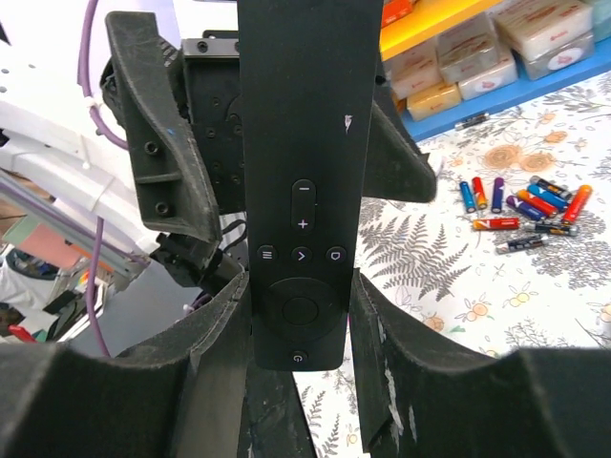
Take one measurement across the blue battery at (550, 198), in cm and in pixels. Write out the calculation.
Actual size ≈ 4.2 cm
Edge pixels: (529, 185), (566, 208)
Apparent size = √((566 - 529)² + (208 - 185)²) = 44 px
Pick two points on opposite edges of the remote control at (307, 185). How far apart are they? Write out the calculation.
Actual size ≈ 3.7 cm
Edge pixels: (245, 185), (362, 185)
Apparent size = 362 - 245 = 117 px
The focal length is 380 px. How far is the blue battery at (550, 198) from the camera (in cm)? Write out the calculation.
Depth = focal length · actual size / apparent size = 380 · 4.2 / 44 = 36.3 cm
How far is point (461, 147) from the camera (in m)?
0.482
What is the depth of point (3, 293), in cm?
112.2
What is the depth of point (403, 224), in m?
0.455
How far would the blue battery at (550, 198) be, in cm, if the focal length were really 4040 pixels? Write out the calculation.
Depth = focal length · actual size / apparent size = 4040 · 4.2 / 44 = 385.6 cm
